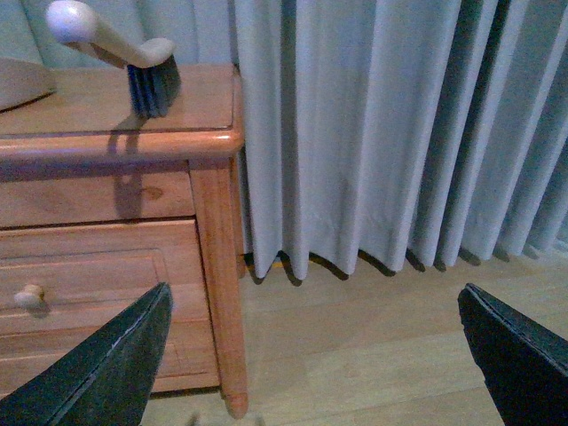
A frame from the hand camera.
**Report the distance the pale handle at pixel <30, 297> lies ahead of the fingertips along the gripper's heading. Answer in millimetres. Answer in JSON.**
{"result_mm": 208}

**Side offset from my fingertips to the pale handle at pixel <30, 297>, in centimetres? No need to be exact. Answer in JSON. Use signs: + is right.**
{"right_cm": -28}

